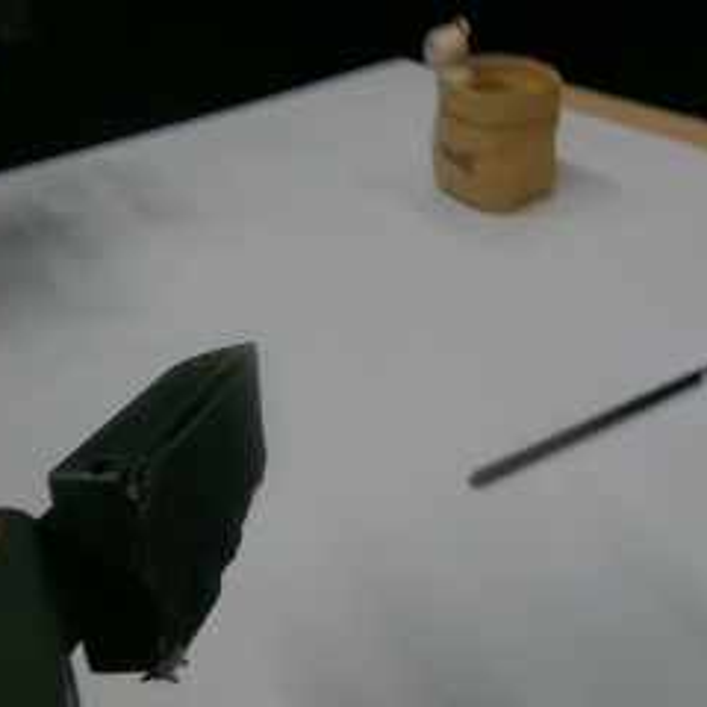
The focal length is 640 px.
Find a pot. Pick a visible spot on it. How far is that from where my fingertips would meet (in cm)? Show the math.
Where the fingertips would meet: pixel (494, 390), depth: about 11.2 cm
Pot: pixel (496, 131), depth: about 37.8 cm
Forward = object depth - fingertip depth = 37.8 - 11.2 = 26.6 cm
Right of the fingertips: about 2.2 cm
Down from the fingertips: about -13.8 cm
Total distance = sqrt(forward^2 + right^2 + down^2) = sqrt(26.6^2 + 2.2^2 + (-13.8)^2) = 30.0 cm
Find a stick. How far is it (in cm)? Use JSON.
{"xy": [614, 416], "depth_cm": 27.0}
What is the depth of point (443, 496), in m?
0.244
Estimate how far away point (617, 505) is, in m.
0.236
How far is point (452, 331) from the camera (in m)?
0.322
